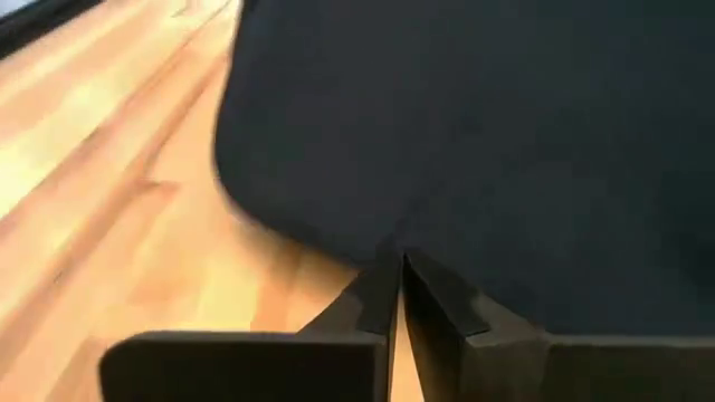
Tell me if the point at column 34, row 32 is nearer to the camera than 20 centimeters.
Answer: No
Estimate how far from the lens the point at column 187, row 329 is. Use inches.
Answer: 7.5 inches
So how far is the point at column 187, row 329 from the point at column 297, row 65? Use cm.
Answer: 15.2 centimeters
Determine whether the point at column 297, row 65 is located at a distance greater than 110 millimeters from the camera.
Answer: Yes
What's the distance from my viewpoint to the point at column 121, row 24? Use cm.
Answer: 43.2 centimeters
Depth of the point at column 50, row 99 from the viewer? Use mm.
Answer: 326 millimeters
